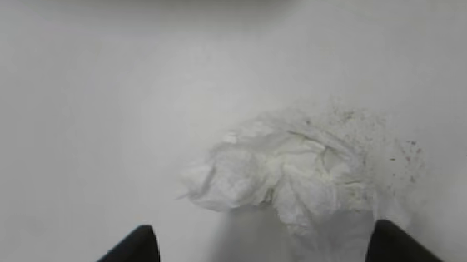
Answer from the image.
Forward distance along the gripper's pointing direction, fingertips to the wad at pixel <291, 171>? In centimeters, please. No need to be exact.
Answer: 5 centimeters.
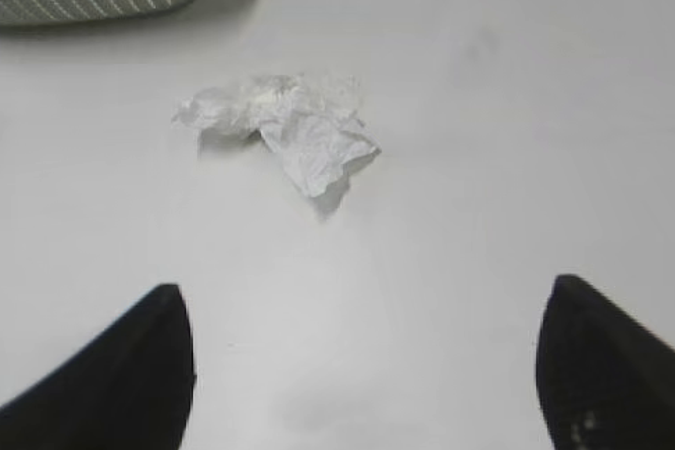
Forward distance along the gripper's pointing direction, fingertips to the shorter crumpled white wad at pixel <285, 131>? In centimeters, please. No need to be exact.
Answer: 26 centimeters.
